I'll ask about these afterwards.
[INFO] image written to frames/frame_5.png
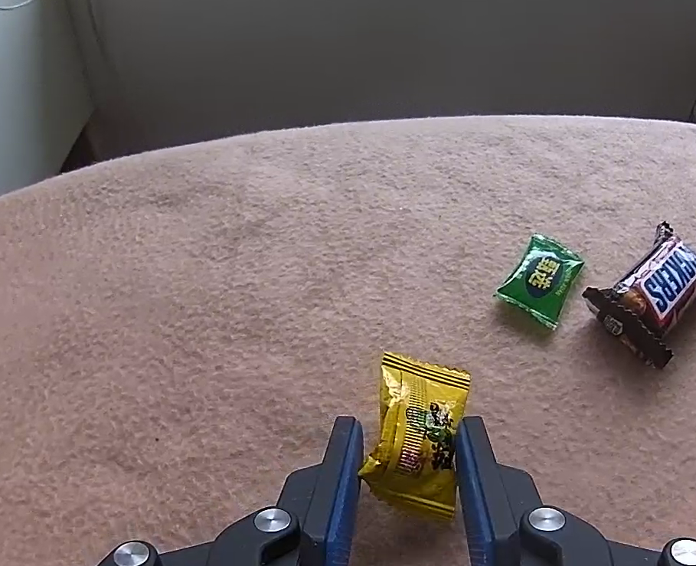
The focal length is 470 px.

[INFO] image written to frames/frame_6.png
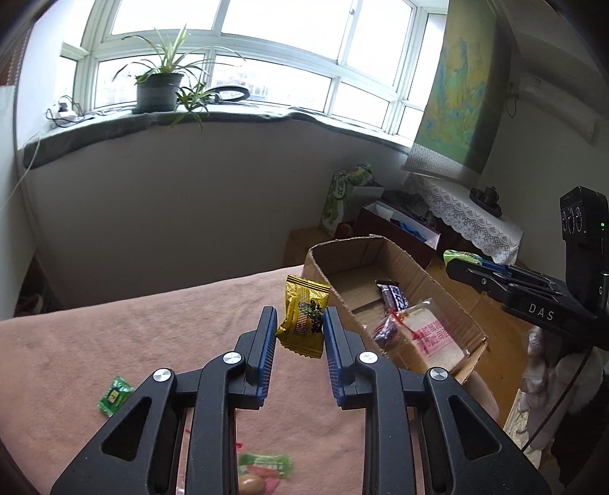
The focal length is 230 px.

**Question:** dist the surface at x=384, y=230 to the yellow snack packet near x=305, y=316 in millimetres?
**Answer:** 741 mm

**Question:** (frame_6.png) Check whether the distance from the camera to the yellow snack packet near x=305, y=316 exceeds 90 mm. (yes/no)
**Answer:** yes

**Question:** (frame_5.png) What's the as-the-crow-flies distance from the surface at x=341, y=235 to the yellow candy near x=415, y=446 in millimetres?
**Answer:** 107 mm

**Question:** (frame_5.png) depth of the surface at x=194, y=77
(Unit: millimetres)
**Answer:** 610 mm

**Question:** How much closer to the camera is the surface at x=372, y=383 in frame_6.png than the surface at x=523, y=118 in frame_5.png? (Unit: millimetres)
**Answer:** 194 mm

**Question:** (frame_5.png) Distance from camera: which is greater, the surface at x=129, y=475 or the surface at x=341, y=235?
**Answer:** the surface at x=341, y=235

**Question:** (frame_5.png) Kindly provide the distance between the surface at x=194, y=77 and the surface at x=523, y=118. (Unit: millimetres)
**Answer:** 519 mm

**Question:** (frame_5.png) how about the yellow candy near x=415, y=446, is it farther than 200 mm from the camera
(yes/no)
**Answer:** no

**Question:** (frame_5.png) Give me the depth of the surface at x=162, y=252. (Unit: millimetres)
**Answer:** 194 mm

